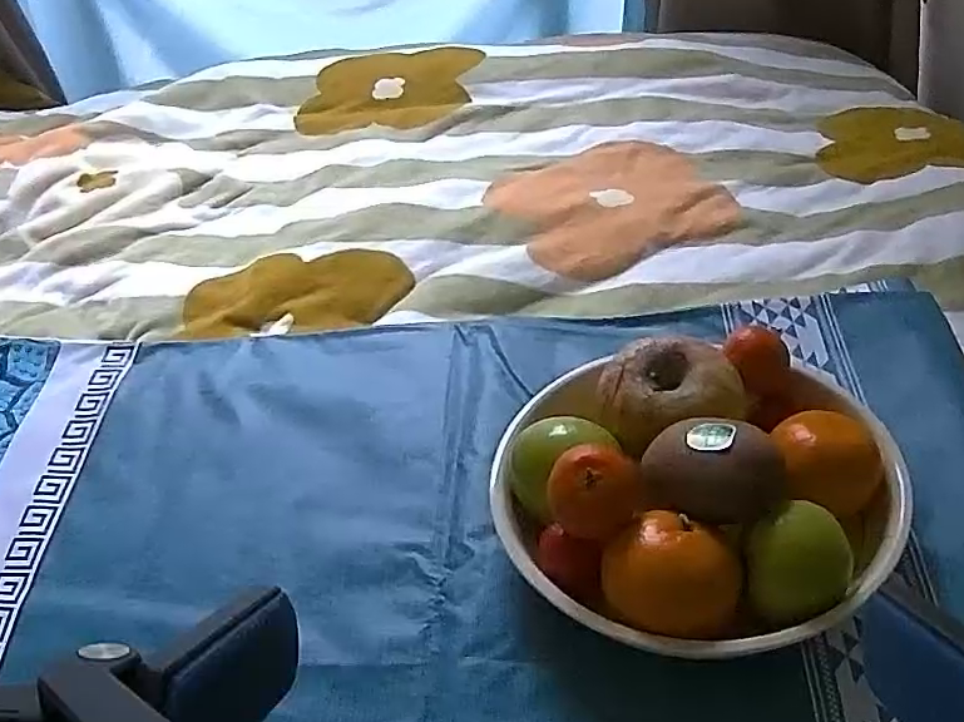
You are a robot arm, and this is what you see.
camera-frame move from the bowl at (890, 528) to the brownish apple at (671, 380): 10 cm left, 7 cm up and 4 cm forward
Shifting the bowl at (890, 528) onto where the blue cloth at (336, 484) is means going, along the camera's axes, 28 cm left, 1 cm up and 8 cm forward.
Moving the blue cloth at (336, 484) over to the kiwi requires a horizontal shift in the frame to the right.
